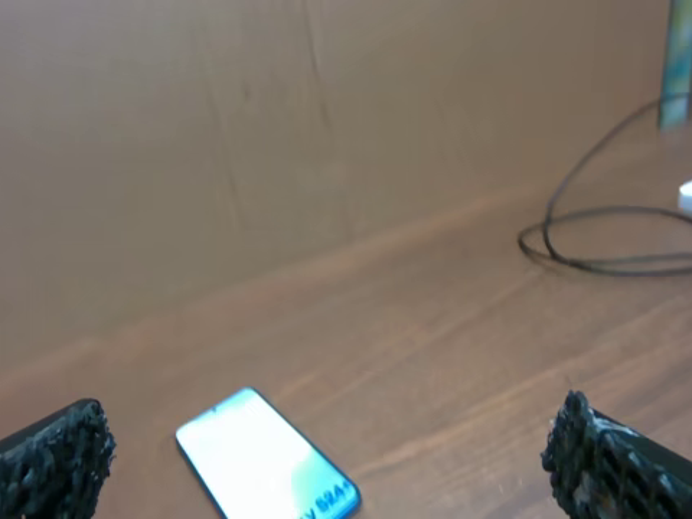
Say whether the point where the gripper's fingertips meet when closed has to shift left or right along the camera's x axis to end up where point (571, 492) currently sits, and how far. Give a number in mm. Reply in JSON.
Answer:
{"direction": "right", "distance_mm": 47}

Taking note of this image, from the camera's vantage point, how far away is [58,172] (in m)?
0.502

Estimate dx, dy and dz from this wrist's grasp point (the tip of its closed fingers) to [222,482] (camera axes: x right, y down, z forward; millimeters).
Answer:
(-80, 116, 216)

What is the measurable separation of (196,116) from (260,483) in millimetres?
418

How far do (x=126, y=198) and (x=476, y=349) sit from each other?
1.374 feet

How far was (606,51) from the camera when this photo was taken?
80.1 cm

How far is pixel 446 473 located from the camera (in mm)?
309

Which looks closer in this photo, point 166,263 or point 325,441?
point 325,441

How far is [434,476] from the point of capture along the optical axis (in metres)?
0.308

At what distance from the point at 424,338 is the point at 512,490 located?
173 millimetres

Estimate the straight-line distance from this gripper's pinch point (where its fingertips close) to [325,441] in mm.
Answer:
277

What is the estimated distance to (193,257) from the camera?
591mm

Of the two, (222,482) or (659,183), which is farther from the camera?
(659,183)

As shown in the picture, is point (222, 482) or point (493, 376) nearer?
point (222, 482)

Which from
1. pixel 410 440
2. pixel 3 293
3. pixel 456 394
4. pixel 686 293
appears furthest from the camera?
pixel 3 293

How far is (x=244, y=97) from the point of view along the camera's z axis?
1.863 ft

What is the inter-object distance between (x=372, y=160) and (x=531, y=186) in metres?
0.279

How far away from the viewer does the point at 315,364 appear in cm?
44.1

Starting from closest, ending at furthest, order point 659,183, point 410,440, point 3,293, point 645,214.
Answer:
point 410,440 < point 3,293 < point 645,214 < point 659,183

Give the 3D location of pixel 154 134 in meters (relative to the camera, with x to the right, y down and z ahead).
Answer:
(-0.220, -0.144, 0.535)

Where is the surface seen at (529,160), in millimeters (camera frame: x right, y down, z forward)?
(309, -166, 791)

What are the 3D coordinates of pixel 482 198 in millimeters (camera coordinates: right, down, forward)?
(218, -98, 753)

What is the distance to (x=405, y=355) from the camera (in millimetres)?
427

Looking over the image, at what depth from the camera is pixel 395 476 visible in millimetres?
313

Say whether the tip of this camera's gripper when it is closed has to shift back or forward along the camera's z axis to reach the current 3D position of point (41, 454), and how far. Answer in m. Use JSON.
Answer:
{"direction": "back", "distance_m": 0.022}

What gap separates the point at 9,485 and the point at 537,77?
83.7 cm

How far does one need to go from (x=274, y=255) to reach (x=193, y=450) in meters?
0.330
